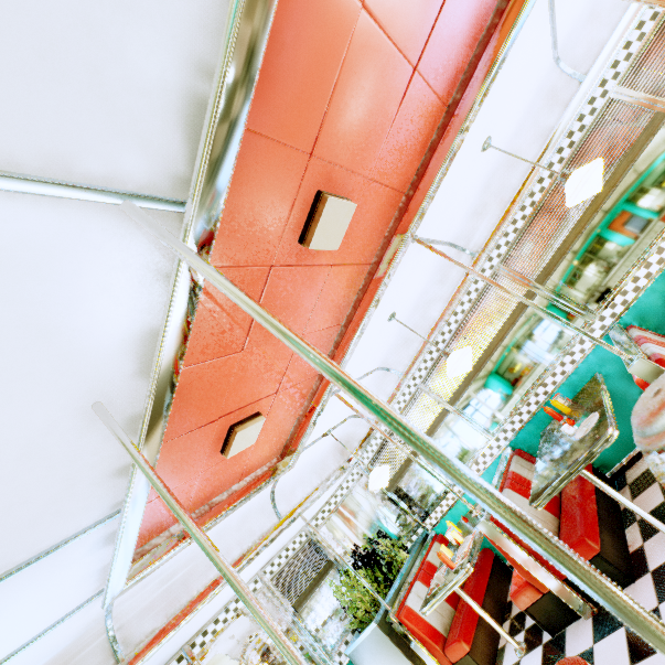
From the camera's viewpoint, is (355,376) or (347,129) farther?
(355,376)

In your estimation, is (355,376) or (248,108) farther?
(355,376)

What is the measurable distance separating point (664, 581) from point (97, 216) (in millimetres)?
4186

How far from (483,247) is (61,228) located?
4.31 m

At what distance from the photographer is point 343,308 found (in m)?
3.38

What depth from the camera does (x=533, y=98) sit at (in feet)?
12.0

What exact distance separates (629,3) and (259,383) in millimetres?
4972

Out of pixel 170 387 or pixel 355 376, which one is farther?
pixel 355 376

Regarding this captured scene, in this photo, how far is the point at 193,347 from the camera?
82.3 inches

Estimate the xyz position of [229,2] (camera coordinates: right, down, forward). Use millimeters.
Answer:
(-304, -983, 1077)

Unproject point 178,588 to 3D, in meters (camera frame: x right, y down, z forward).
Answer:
(-1.54, 2.56, 3.53)

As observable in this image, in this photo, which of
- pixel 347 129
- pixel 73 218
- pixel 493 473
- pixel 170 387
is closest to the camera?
pixel 73 218

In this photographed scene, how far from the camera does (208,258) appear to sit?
1526 millimetres

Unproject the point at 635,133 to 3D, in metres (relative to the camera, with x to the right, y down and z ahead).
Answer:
(3.10, -2.02, 3.56)

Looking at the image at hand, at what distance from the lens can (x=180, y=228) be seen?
145 cm

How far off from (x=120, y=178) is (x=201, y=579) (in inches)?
160

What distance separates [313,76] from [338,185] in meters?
0.66

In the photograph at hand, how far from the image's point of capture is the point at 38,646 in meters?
2.46

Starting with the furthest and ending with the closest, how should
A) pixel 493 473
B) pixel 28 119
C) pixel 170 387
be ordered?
pixel 493 473, pixel 170 387, pixel 28 119

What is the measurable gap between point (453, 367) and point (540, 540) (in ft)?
10.7

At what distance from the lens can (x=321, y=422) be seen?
15.2 feet

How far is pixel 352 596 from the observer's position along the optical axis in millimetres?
4723

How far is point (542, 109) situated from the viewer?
3.78 m
